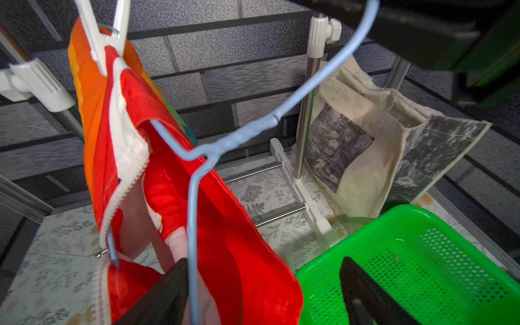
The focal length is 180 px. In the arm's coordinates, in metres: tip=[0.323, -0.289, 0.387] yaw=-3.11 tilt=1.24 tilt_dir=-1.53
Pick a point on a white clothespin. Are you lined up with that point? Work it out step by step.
White clothespin: pixel (100, 39)
Where the gripper would land if it went straight down: below the image
Error right in the image ~ -0.106 m
Error up in the image ~ 0.108 m
Image right, in the arm's axes = (cos(yaw), sin(yaw)) = (cos(-3.11), sin(-3.11)) = (-1.000, -0.032)
Image up, in the arm's axes = (-sin(yaw), cos(yaw)) = (0.032, -1.000)
Move = error right * image right + error up * image up = -0.106 * (-1.000, -0.032) + 0.108 * (0.032, -1.000) = (0.109, -0.105) m
Target = tip + move = (0.323, -0.289) + (0.109, -0.105) = (0.432, -0.394) m
Length of the move = sqrt(0.109**2 + (-0.105)**2) = 0.151 m
Lined up (within 0.02 m)? 0.151 >= 0.02, so no
